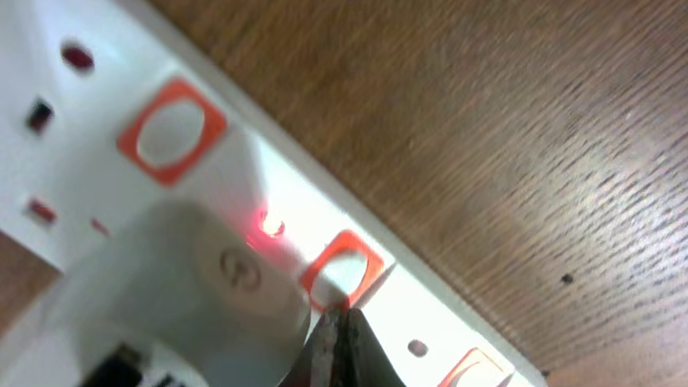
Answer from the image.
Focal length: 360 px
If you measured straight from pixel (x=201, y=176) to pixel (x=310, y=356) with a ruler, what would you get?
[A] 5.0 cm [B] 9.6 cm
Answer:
[A] 5.0 cm
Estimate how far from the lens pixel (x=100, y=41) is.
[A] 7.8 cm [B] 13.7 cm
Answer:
[A] 7.8 cm
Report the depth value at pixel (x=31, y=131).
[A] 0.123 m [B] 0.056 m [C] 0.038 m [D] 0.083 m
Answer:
[D] 0.083 m
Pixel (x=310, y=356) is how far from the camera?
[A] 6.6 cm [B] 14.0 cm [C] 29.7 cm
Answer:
[A] 6.6 cm
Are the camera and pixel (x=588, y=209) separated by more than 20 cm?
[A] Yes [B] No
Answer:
[B] No
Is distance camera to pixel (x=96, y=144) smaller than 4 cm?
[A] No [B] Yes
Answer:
[A] No
